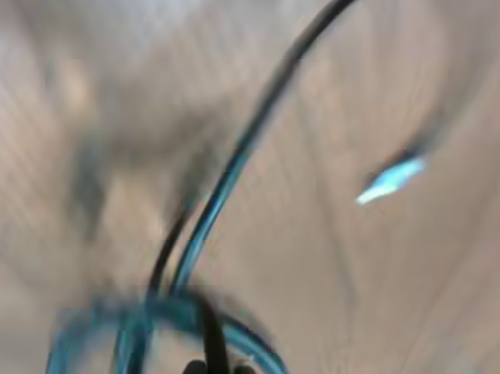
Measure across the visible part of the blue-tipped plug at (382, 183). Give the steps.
Physical size ≈ 4.5 cm
Edges: (358, 204), (421, 152)
Size in pixels = √((421 - 358)² + (204 - 152)²) = 82 px
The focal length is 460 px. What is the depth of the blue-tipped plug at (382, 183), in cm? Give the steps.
Distance = focal length × physical size / size in pixels = 460 × 4.5 / 82 = 25.2 cm
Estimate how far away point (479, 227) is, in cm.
34.9
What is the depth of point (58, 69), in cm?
15.7
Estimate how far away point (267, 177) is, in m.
0.233
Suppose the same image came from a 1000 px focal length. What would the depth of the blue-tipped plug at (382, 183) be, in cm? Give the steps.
Distance = focal length × physical size / size in pixels = 1000 × 4.5 / 82 = 54.9 cm
